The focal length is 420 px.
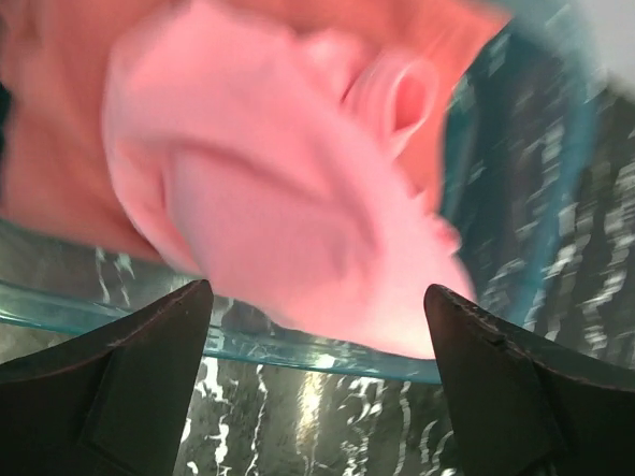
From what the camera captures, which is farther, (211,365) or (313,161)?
(211,365)

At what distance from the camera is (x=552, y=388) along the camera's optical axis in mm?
69

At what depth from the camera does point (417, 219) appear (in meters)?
0.180

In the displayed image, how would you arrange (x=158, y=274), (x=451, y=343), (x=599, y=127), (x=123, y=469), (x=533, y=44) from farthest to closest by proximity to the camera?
(x=599, y=127), (x=533, y=44), (x=158, y=274), (x=451, y=343), (x=123, y=469)

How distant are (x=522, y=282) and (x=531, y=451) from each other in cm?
35.7

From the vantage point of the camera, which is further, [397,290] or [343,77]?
[343,77]

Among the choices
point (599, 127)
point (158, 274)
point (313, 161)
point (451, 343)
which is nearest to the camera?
point (451, 343)

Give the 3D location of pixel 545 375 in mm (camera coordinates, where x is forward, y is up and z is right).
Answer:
(73, -24, 40)

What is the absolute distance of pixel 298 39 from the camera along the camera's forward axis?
0.230 metres

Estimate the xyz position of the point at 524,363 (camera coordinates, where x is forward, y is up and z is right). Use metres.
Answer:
(0.080, -0.025, 0.041)

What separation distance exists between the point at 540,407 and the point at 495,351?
2.0cm

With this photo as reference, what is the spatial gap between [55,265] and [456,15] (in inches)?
10.89

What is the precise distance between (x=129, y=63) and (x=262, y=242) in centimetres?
11.2

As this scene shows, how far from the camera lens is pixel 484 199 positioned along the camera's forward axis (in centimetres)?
35.8

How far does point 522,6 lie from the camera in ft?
0.852

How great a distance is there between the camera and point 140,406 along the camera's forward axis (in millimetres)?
95

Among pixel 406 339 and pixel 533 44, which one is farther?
pixel 533 44

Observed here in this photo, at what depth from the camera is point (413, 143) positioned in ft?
0.917

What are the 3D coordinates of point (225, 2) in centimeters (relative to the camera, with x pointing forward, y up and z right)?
(21.1, 11.9, -4.7)

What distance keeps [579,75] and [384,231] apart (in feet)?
1.143

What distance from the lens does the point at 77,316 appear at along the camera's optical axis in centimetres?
23.4

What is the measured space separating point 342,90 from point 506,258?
23.5 cm

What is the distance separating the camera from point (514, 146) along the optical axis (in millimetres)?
365
